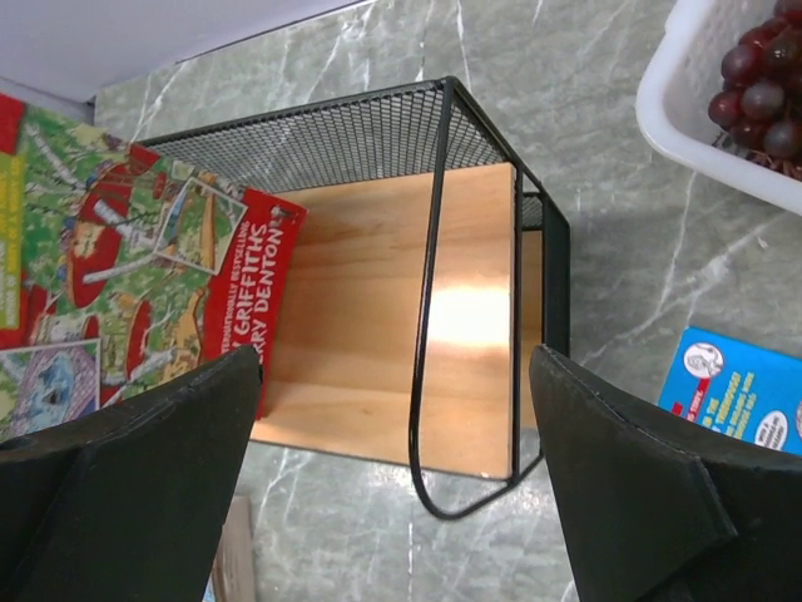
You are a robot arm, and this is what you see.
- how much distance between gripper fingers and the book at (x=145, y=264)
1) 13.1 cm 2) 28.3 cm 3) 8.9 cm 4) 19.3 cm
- 1)
